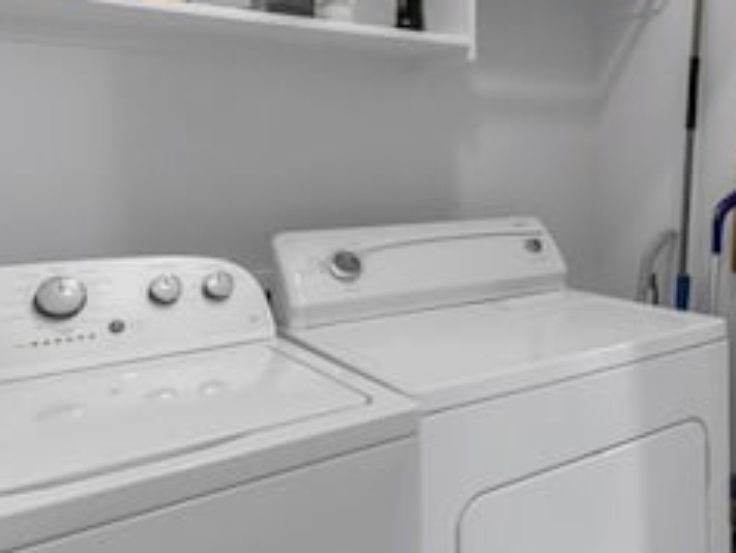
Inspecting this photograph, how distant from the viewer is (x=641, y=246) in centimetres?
227

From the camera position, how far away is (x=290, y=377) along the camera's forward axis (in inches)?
54.9

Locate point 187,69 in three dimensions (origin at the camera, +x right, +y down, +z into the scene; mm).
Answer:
(-397, -502, 1867)

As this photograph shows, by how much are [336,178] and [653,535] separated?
1.15 m

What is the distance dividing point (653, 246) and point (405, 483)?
133cm

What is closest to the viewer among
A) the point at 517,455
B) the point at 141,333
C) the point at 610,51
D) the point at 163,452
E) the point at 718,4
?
the point at 163,452

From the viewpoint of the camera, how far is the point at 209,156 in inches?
75.9

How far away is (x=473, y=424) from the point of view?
4.21 feet

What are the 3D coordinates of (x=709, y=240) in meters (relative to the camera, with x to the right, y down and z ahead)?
(1.01, -0.10, 2.04)

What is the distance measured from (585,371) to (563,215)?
1091 mm

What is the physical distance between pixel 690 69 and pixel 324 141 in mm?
1068

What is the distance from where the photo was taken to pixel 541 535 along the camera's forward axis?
4.54ft

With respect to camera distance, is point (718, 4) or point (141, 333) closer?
point (141, 333)

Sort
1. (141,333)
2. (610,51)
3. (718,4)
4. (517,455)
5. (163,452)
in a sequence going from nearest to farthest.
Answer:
(163,452)
(517,455)
(141,333)
(718,4)
(610,51)

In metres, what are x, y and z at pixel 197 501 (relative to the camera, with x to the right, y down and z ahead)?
(-0.19, 0.26, 1.08)

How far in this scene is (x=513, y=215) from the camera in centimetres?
227

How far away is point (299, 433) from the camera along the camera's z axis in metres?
1.14

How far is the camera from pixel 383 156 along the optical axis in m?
2.10

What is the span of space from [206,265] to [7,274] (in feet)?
1.07

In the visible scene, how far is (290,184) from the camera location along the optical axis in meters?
2.01

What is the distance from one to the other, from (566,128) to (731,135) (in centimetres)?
57

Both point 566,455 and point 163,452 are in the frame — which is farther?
point 566,455

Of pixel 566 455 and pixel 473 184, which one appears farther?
pixel 473 184
